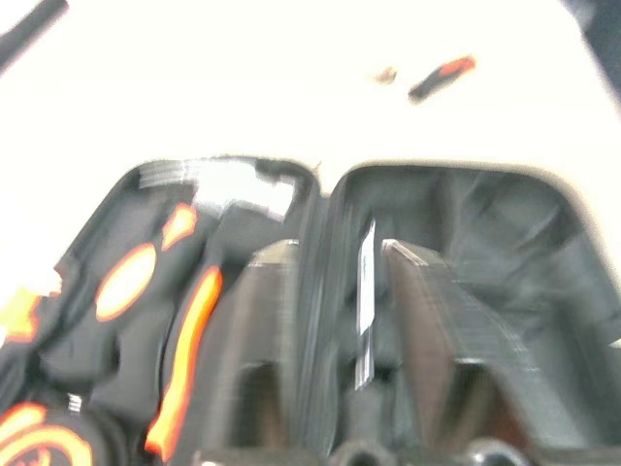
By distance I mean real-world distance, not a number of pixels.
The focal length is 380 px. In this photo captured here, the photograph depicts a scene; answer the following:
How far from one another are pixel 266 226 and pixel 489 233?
0.120m

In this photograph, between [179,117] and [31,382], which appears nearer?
[31,382]

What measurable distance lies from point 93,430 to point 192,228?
4.15 inches

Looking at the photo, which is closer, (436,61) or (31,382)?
(31,382)

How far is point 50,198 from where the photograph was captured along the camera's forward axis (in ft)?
0.892

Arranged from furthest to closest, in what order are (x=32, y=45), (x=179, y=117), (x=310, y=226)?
(x=32, y=45)
(x=179, y=117)
(x=310, y=226)

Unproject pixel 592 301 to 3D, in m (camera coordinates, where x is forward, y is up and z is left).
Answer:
(0.173, -0.030, -0.129)

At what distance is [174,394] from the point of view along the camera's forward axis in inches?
6.24

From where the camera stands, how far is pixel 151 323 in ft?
0.599

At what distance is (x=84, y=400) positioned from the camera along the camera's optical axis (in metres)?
0.165

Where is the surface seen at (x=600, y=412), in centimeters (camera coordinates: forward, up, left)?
(15.7, -7.4, -12.1)

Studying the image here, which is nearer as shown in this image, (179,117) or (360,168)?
(360,168)

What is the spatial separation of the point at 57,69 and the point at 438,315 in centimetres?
45.9

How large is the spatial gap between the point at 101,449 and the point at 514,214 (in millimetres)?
228

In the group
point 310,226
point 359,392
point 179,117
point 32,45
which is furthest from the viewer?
point 32,45

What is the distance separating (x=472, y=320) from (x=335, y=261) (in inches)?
5.15

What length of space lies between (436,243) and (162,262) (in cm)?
14.3

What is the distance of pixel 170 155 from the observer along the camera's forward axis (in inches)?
11.22

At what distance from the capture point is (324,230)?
0.674 feet

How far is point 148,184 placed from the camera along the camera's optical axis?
0.808 feet

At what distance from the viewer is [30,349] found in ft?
0.583

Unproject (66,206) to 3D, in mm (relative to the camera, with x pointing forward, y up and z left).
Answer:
(266, 20, 170)

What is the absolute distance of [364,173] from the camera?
23.6 centimetres
